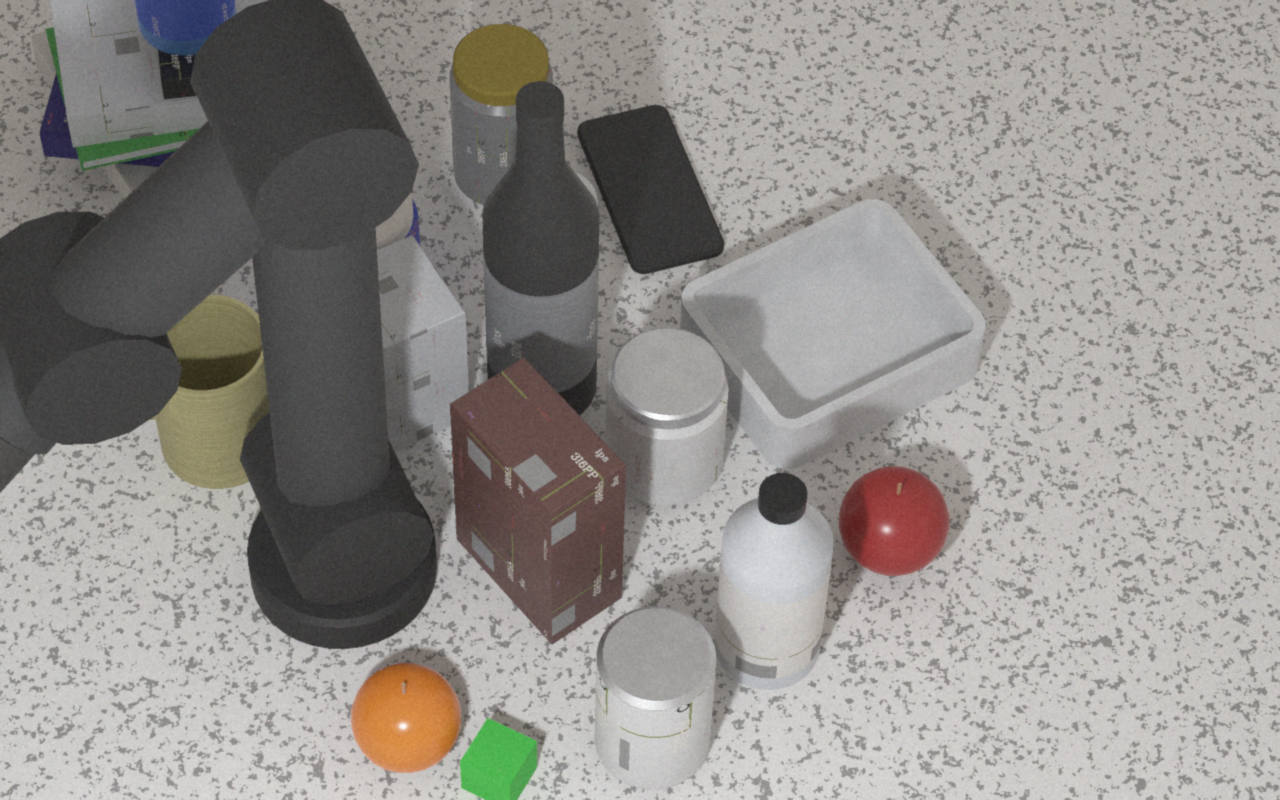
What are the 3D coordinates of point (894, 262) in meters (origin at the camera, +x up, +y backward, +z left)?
(0.098, -2.197, -0.182)

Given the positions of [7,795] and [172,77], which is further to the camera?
[172,77]

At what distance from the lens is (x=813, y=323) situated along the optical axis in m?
2.17

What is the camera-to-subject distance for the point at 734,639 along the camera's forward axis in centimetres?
197.2

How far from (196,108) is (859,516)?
1.818ft

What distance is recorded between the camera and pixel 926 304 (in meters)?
2.18

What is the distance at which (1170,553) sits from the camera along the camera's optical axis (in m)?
2.07

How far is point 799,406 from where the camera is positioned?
2.13m

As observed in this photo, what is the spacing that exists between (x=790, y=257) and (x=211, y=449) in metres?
0.43

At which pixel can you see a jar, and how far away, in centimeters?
[667,415], 200.3 centimeters

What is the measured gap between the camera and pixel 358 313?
1776 mm

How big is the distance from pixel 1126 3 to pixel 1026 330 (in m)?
0.33

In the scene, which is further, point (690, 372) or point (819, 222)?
point (819, 222)

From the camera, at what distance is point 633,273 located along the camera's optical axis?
2200 millimetres

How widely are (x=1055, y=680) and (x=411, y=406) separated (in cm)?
46.6

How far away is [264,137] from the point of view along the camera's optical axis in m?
1.62

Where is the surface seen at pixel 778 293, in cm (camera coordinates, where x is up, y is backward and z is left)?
(7.6, -218.9, -9.8)

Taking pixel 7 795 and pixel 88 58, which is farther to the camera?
pixel 88 58
